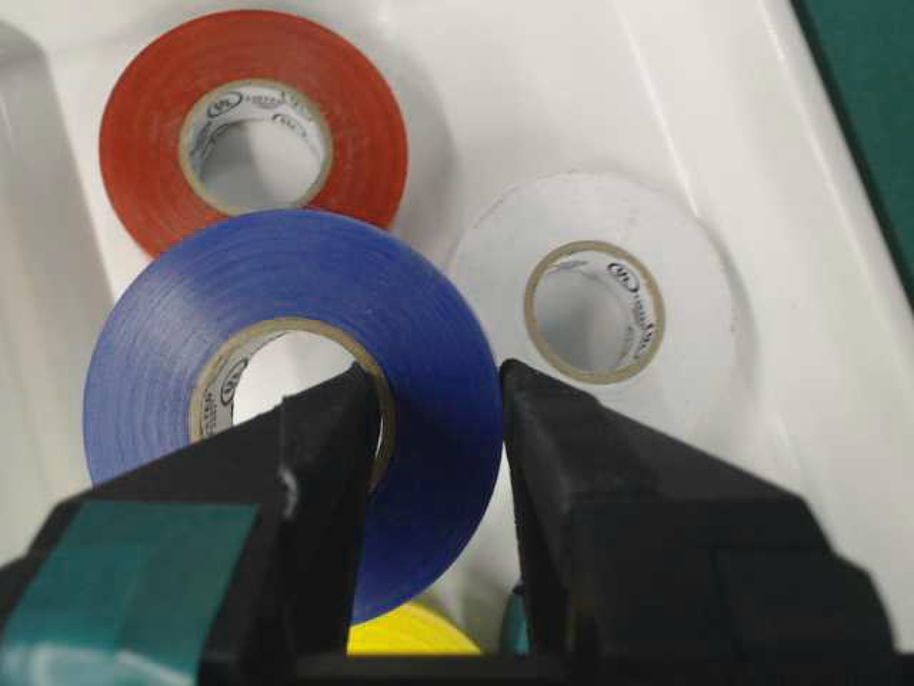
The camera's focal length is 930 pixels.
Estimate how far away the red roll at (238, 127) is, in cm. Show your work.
Real size ≈ 7.0 cm
Endpoints: (100, 145), (397, 107)
Apparent size = √((397 - 100)² + (145 - 107)²) = 299 px
Depth = focal length × real size / apparent size = 930 × 7.0 / 299 = 21.8 cm
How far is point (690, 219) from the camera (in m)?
0.237
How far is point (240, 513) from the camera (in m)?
0.087
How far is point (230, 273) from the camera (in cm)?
14.0
